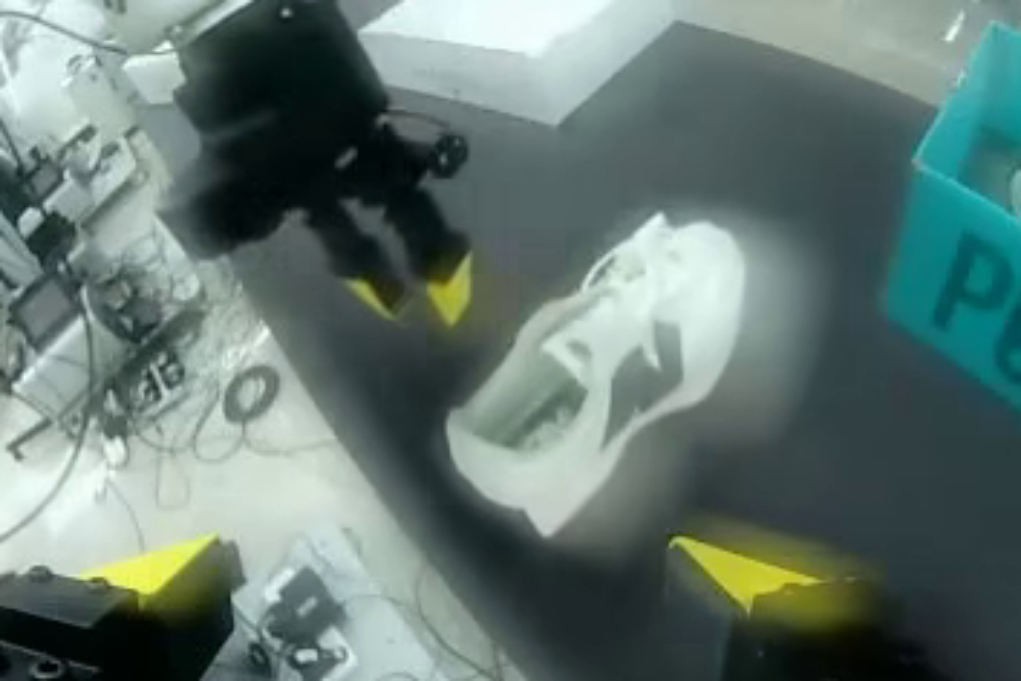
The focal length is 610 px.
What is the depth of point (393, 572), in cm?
119.6
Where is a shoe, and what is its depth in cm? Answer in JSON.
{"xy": [615, 367], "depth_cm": 39.1}
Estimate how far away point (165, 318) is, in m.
1.973
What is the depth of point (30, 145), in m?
3.107
